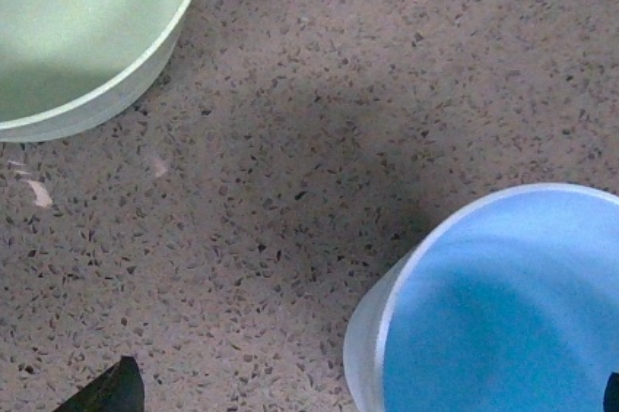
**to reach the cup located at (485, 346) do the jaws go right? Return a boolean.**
true

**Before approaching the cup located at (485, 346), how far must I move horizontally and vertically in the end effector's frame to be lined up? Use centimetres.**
4.7 to the right, then 5.3 down

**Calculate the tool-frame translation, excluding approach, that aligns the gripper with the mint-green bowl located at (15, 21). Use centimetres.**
10.5 to the left, then 4.3 up

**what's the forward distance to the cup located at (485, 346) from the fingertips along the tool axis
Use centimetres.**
7.6

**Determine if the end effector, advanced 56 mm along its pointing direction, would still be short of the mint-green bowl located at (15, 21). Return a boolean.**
true

